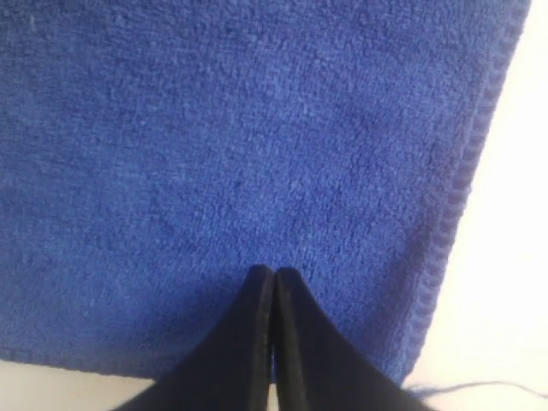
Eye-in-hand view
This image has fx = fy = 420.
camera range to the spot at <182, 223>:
12 cm.
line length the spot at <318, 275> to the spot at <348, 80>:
6 cm.
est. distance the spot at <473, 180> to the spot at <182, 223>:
9 cm.
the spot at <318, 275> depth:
13 cm.
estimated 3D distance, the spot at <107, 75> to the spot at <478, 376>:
16 cm.
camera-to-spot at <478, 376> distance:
16 cm.
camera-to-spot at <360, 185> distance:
12 cm.
